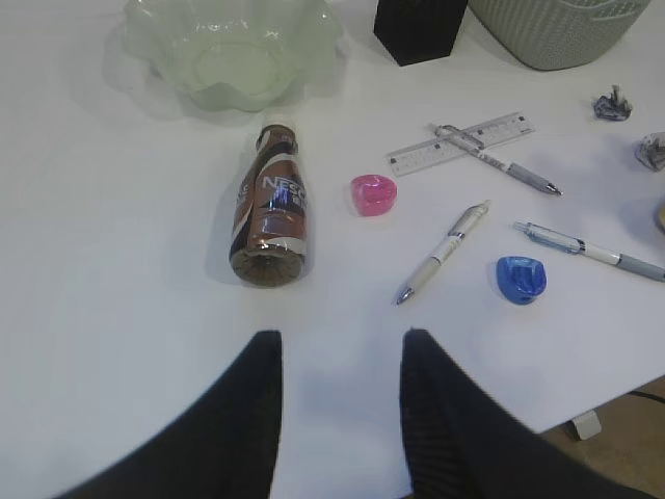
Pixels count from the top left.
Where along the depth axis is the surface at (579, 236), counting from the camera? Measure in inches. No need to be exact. 19 in
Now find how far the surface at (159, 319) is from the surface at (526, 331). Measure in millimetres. 290 mm
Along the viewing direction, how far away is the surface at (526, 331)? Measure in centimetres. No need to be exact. 42 cm
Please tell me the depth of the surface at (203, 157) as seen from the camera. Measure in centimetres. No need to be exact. 48 cm
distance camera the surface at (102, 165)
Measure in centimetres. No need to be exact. 46 cm
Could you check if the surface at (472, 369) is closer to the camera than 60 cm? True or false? true
